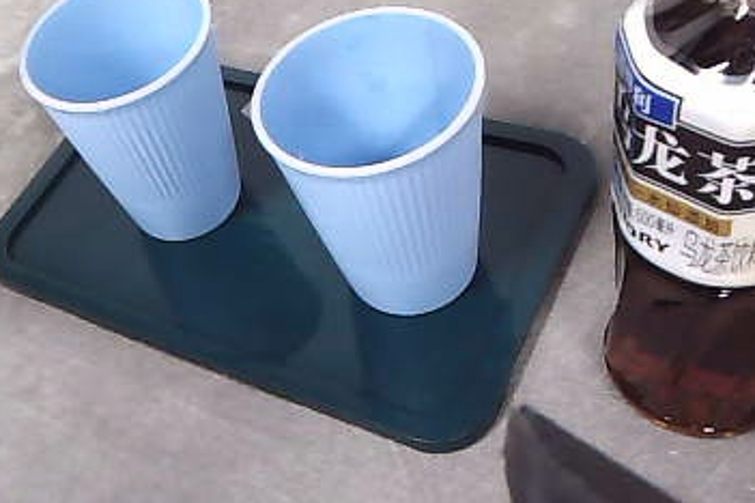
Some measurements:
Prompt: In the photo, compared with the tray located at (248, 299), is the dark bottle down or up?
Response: up

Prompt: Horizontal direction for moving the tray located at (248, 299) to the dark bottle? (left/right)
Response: right

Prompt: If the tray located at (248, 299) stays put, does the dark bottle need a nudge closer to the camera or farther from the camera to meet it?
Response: farther

